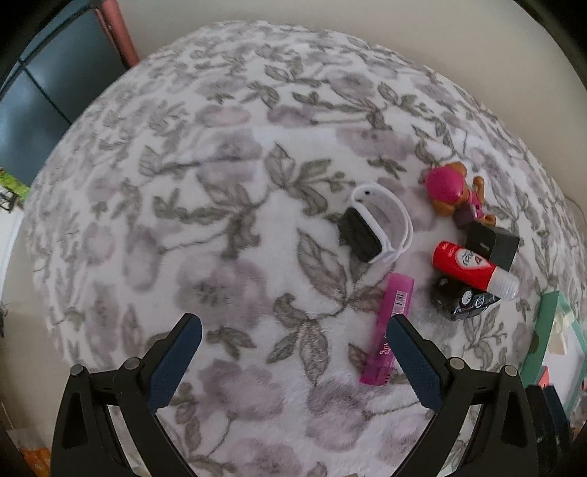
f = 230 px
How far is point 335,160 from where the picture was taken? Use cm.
18.1 cm
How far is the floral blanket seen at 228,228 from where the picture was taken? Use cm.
16.7 cm
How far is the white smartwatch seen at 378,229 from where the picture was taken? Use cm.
13.1 cm
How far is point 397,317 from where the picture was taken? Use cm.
9.9 cm
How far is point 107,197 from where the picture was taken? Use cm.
18.4 cm
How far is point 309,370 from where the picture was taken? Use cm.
13.9 cm
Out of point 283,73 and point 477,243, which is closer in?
point 477,243
